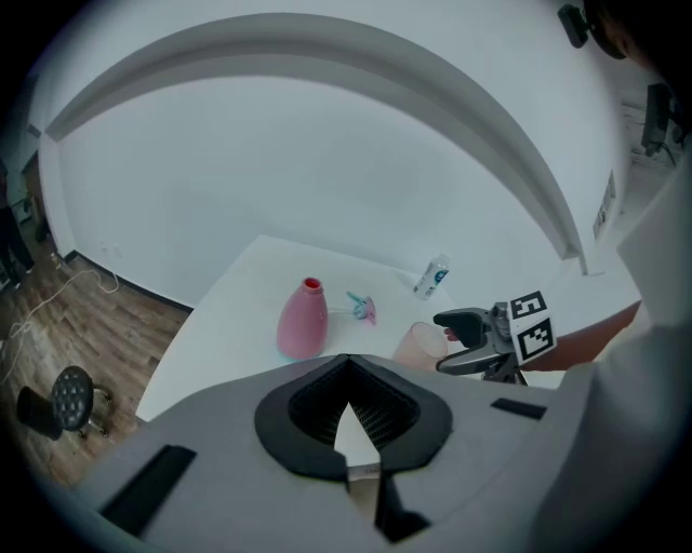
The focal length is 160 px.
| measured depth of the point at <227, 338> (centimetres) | 23.7 |
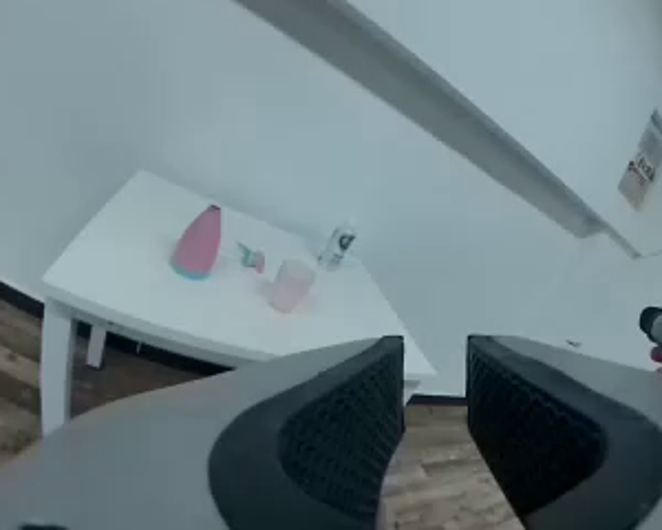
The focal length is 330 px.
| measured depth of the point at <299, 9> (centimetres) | 85.6 |
